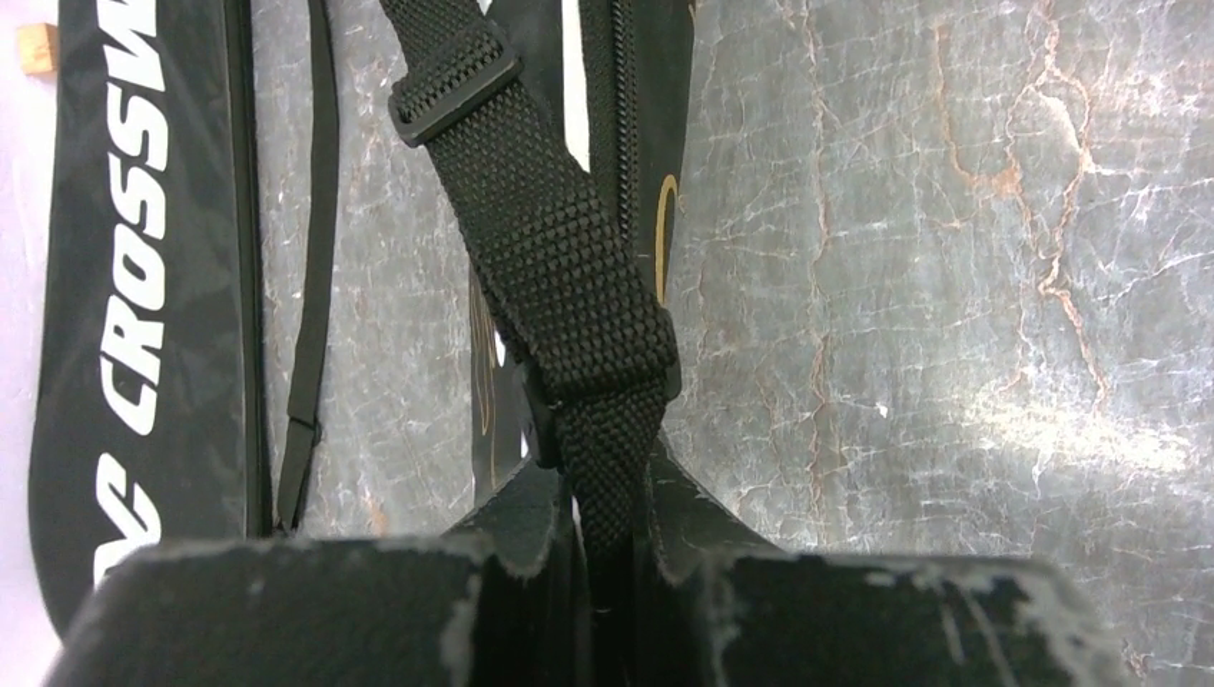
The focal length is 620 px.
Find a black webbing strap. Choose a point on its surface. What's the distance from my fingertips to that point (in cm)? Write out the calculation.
Where the fingertips would meet: pixel (608, 422), depth ≈ 14.9 cm
Black webbing strap: pixel (583, 322), depth ≈ 9.3 cm
Ahead = object depth − fingertip depth = 9.3 − 14.9 = -5.6 cm
Right of the fingertips ≈ -0.3 cm
Down from the fingertips ≈ -2.2 cm
Total distance = √(ahead² + right² + down²) = √((-5.6)² + (-0.3)² + (-2.2)²) = 6.0 cm
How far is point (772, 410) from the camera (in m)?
0.291
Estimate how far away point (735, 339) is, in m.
0.292
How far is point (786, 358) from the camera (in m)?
0.285
